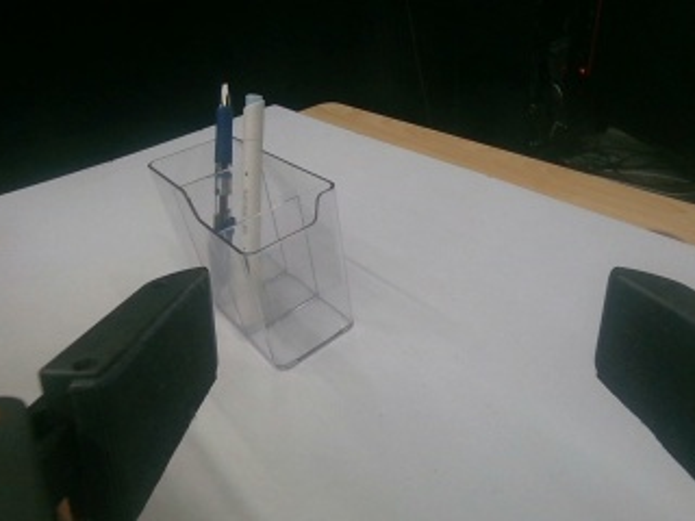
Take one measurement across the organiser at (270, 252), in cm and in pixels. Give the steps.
Actual size ≈ 13.9 cm
Edges: (234, 166), (325, 343)
Size in pixels = √((325 − 234)² + (343 − 166)²) = 199 px
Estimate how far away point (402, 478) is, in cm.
22.2
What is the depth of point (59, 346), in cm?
32.5
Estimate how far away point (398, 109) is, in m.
1.615
